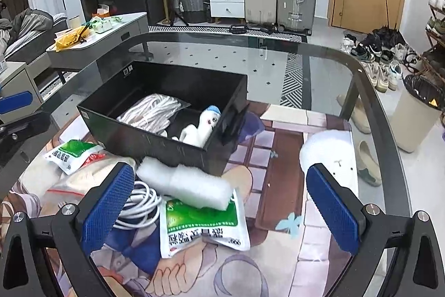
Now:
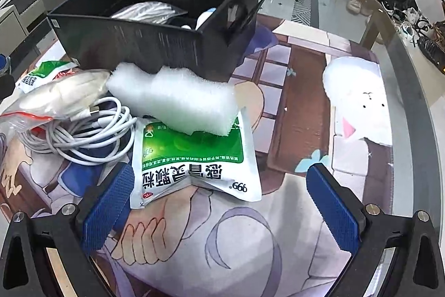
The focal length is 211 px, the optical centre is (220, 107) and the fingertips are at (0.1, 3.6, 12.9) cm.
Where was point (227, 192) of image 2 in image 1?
[227, 245]
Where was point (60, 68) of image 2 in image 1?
[90, 150]
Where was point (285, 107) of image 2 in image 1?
[269, 183]
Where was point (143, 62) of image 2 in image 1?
[163, 157]
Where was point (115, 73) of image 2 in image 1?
[143, 165]
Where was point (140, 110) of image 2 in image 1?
[163, 192]
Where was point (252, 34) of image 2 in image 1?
[243, 124]
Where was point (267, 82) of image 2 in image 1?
[255, 165]
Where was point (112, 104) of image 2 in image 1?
[141, 186]
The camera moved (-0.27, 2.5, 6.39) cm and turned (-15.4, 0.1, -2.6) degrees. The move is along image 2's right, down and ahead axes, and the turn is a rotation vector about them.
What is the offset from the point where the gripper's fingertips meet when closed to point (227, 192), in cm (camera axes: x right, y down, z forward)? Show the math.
Match in image 1: (227, 245)
Lens distortion: too large to triangulate
Estimated depth ≈ 11.5 cm
Right of the camera ≈ 0.4 cm
Down from the camera ≈ 4.9 cm
From the fingertips = (right, down, depth) − fingertips = (0.4, 4.9, 11.5) − (0.1, 3.6, 12.9) = (0.3, 1.3, -1.4) cm
Would the fingertips close on that exact spot? yes
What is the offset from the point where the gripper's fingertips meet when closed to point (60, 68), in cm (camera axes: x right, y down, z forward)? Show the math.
Match in image 1: (90, 150)
Lens distortion: too large to triangulate
Estimated depth ≈ 16.3 cm
Right of the camera ≈ -16.1 cm
Down from the camera ≈ -3.9 cm
From the fingertips = (right, down, depth) − fingertips = (-16.1, -3.9, 16.3) − (0.1, 3.6, 12.9) = (-16.2, -7.5, 3.4) cm
Would the fingertips close on that exact spot? no
